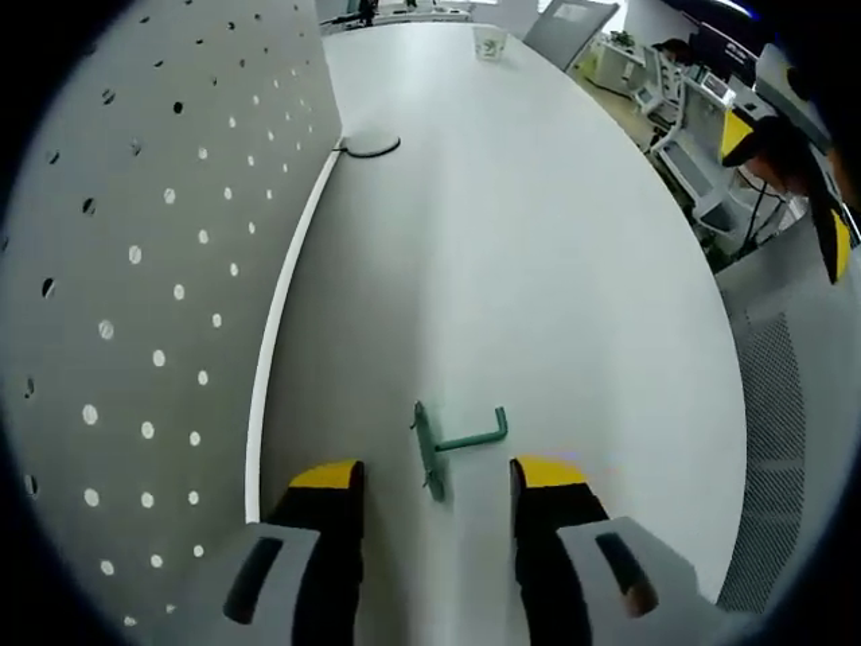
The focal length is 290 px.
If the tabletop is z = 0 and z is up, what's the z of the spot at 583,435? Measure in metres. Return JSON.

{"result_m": 0.000}

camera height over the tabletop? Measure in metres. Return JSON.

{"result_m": 0.138}

